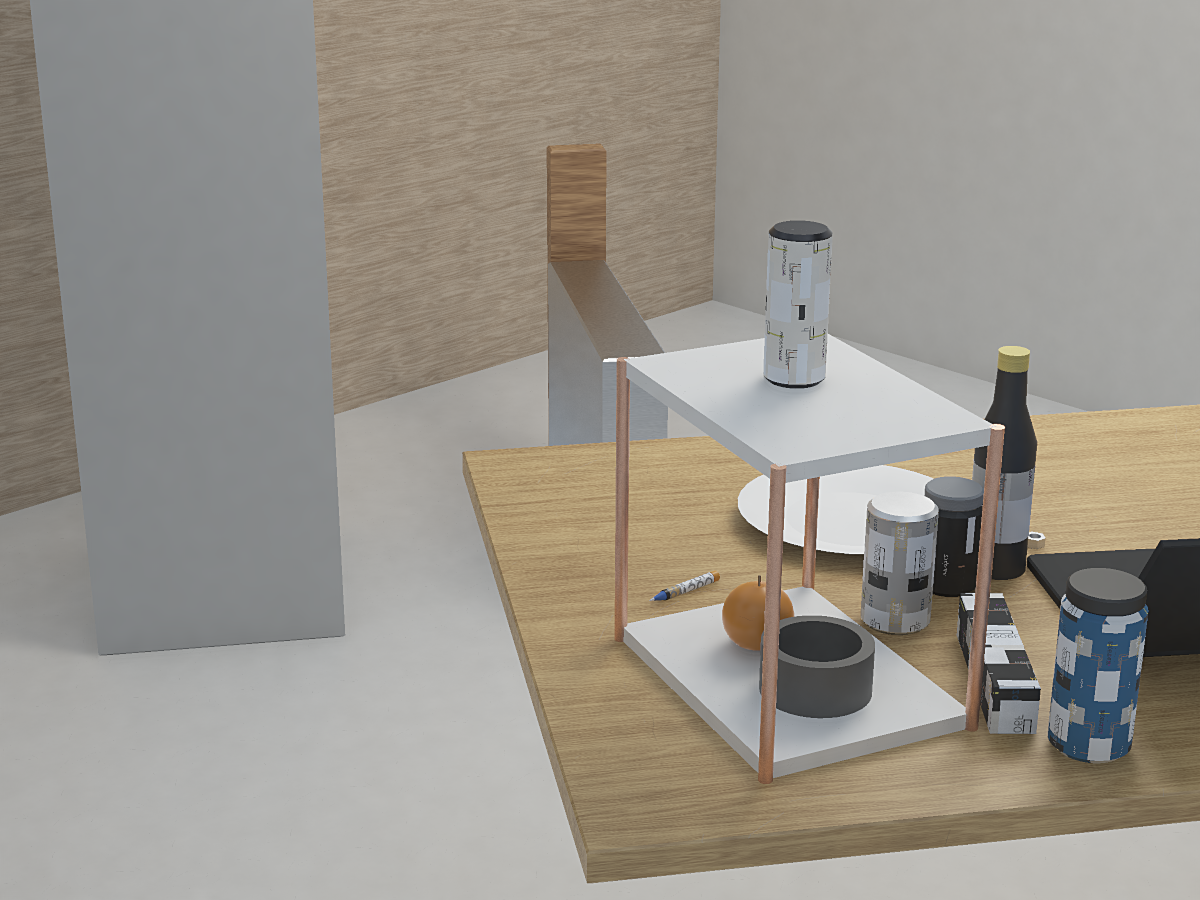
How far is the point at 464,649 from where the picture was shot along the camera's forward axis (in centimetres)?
341.2

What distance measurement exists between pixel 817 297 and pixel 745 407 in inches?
4.35

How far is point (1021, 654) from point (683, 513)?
19.40 inches

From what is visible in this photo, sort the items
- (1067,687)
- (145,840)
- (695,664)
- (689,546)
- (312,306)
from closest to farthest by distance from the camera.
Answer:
(1067,687) < (695,664) < (689,546) < (145,840) < (312,306)

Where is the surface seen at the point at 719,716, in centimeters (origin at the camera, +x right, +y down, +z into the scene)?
(10.1, 22.6, 163.0)

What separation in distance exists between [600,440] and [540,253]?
1581 mm

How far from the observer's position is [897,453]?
150.6 cm

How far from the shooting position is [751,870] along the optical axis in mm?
2782

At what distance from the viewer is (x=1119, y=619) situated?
153.8 cm

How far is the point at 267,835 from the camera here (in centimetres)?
286.1

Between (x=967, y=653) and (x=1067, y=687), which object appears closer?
(x=1067, y=687)

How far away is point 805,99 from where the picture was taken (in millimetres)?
4915

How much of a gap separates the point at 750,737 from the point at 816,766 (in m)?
0.06

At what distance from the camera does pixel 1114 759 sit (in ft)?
5.20

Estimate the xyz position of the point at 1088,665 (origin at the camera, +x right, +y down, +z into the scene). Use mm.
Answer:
(395, 174, 1554)

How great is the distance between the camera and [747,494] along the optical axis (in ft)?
6.79

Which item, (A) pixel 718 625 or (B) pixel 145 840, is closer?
(A) pixel 718 625
